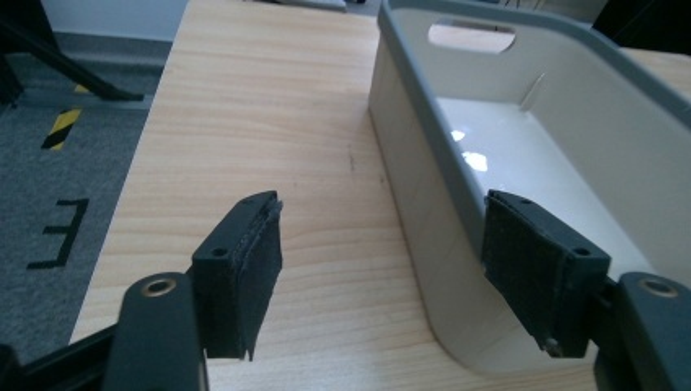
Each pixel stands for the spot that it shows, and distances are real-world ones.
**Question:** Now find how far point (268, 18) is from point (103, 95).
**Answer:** 91 cm

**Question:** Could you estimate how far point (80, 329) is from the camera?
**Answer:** 16 cm

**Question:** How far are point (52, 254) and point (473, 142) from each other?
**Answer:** 85 cm

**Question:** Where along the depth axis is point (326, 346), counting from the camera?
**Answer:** 17 cm

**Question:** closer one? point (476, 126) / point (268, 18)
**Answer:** point (476, 126)

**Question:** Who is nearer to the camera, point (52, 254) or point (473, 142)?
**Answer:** point (473, 142)

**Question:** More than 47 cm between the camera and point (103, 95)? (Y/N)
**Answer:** Y

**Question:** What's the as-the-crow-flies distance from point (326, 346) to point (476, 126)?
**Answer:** 25 cm

